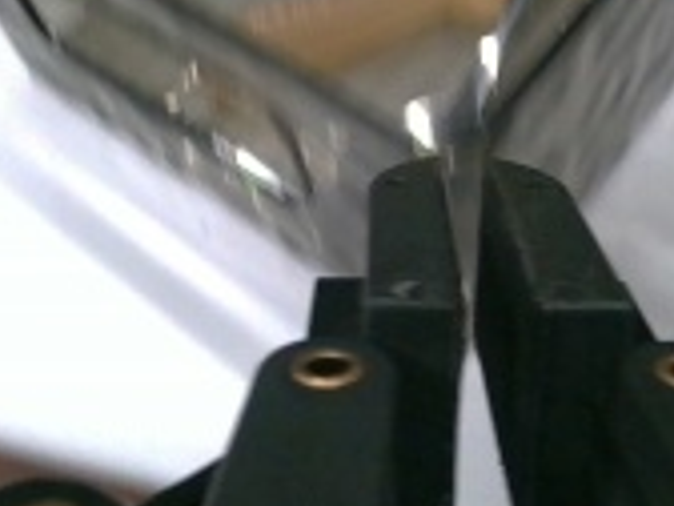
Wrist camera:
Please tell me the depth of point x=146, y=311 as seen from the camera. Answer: 199mm
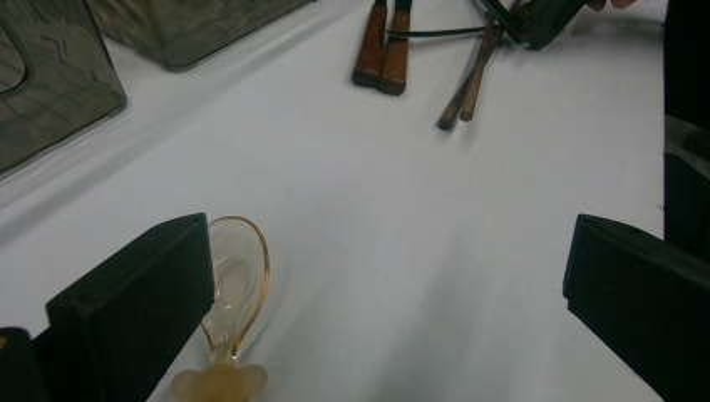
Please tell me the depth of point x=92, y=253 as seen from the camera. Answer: 138mm
